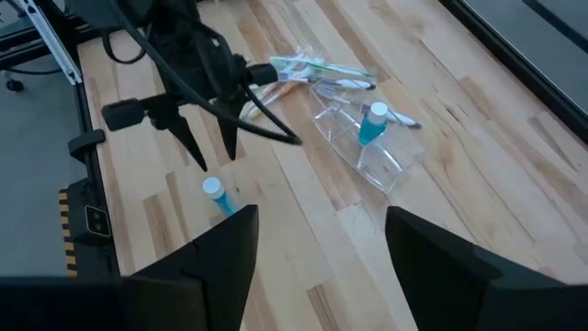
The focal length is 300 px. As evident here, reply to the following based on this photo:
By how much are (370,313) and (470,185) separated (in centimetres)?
24.3

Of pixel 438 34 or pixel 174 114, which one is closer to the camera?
pixel 174 114

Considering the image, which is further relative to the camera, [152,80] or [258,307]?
[152,80]

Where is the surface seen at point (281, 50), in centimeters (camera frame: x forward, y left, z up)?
(58.4, 2.5, 22.9)

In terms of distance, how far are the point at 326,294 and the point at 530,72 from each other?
1.668 feet

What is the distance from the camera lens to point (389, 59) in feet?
1.834

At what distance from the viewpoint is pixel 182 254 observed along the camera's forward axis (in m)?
0.069

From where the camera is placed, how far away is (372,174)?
18.32 inches

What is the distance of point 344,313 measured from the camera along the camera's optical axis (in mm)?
386

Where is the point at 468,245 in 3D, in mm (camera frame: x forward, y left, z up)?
(74, -44, -20)

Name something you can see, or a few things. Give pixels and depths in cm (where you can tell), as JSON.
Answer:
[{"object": "bottle", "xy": [218, 195], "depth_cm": 37.9}, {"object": "clear plastic cup", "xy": [367, 156]}]

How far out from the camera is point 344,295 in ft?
1.296

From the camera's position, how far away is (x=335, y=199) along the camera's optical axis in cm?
45.1

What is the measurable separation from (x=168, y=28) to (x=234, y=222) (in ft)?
0.831

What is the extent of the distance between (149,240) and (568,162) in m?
0.647

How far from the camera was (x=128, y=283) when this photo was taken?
37 mm

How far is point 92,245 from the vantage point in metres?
0.426

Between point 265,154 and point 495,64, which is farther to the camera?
point 495,64
